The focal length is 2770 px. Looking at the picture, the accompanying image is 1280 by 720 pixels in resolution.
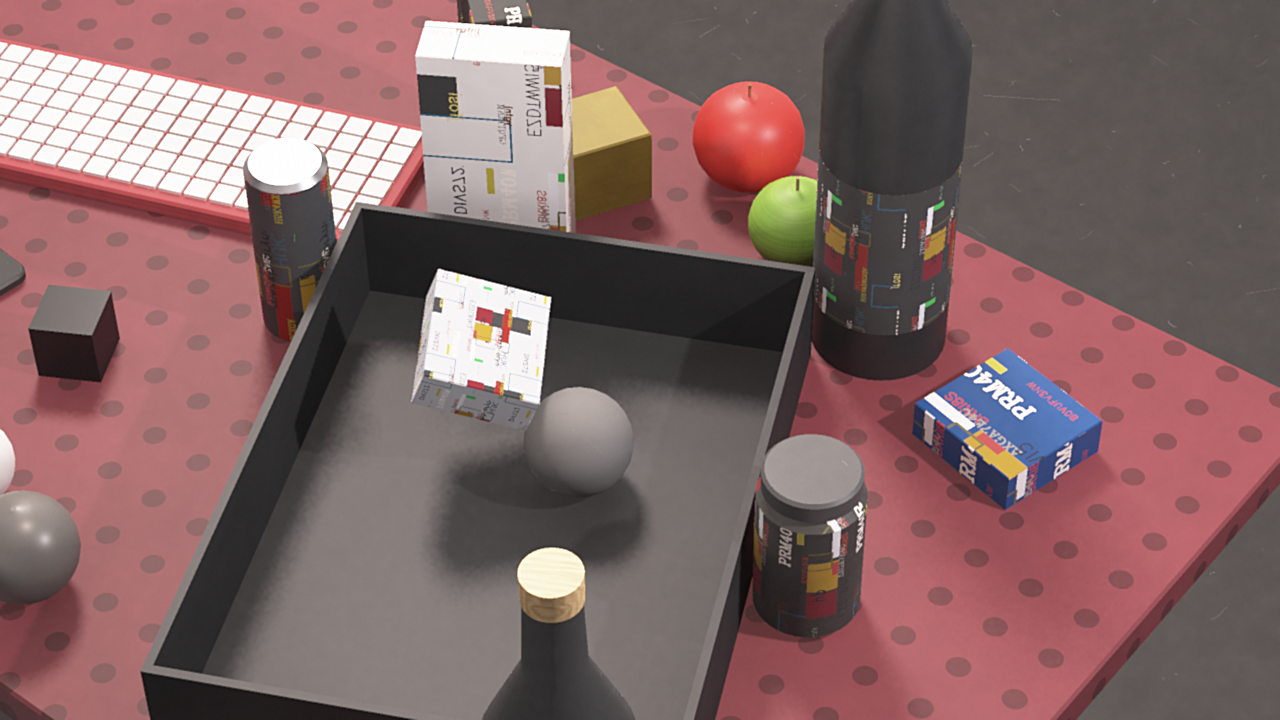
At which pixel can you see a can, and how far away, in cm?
[289,227], 172.2 cm

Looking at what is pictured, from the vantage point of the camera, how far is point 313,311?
5.600 feet

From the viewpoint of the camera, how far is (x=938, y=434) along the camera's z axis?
1.71m

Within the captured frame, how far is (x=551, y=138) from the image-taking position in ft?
5.77

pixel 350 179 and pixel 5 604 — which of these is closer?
pixel 5 604

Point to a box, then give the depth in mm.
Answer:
(1006, 428), 1695 mm

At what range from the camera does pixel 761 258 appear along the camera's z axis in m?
1.85

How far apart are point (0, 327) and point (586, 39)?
4.313 feet

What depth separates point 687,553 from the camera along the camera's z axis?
1.66 m

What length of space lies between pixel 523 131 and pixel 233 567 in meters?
0.34

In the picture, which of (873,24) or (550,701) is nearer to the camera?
(550,701)

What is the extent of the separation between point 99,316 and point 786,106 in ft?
1.57

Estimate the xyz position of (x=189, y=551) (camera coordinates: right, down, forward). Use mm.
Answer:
(-271, 115, 1665)

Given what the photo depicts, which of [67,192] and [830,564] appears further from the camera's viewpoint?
[67,192]

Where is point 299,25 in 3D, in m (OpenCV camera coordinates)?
(-0.251, -0.247, 2.041)

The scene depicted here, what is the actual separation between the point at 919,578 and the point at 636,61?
143.9cm

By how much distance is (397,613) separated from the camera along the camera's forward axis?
1.62m

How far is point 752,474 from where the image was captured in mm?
1604

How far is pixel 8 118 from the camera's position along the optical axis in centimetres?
193.8
